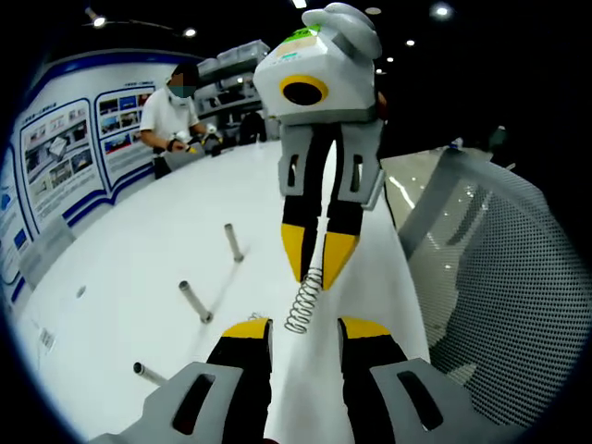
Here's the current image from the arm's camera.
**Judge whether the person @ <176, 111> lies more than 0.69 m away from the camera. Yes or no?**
yes

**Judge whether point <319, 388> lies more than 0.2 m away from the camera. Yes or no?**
no

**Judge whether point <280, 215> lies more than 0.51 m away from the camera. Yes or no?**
no

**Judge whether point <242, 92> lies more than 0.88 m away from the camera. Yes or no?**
yes

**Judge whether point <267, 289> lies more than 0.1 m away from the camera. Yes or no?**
yes

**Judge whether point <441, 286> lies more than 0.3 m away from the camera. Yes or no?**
no

